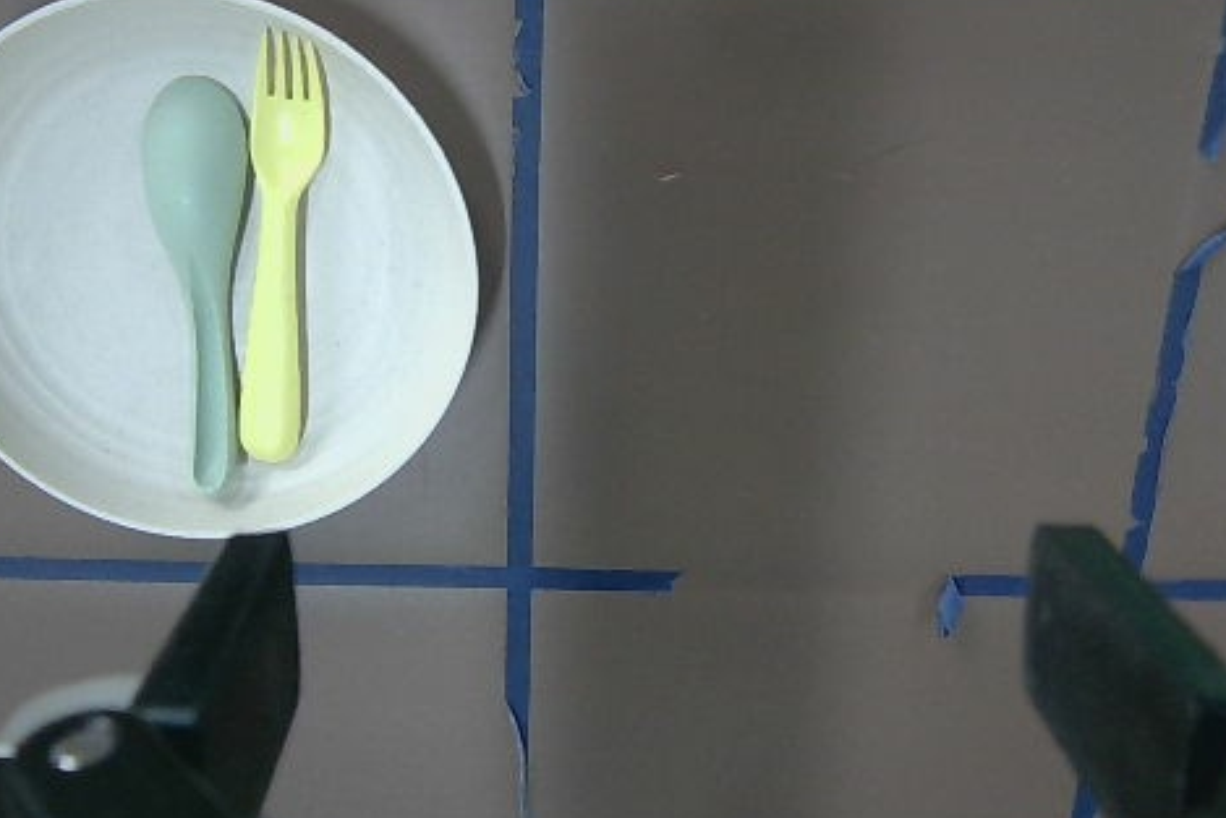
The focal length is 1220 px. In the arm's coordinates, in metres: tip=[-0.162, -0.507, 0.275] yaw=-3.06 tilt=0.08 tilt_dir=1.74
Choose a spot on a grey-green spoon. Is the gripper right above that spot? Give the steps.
Grey-green spoon: pixel (192, 129)
Spot straight below the gripper: (614, 150)
Gap right in the image ≈ -0.146 m
Gap up in the image ≈ 0.011 m
Image right, in the arm's axes = (cos(yaw), sin(yaw)) = (cos(-3.06), sin(-3.06)) = (-0.997, -0.082)
Image up, in the arm's axes = (-sin(yaw), cos(yaw)) = (0.082, -0.997)
Move = gap right × image right + gap up × image up = -0.146 × (-0.997, -0.082) + 0.011 × (0.082, -0.997) = (0.146, 0.001) m
Target = tip + move = (-0.162, -0.507) + (0.146, 0.001) = (-0.016, -0.506) m
Distance to move = √(0.146² + 0.001²) = 0.146 m
Lined up (within 0.02 m)? 0.146 ≥ 0.02, so no
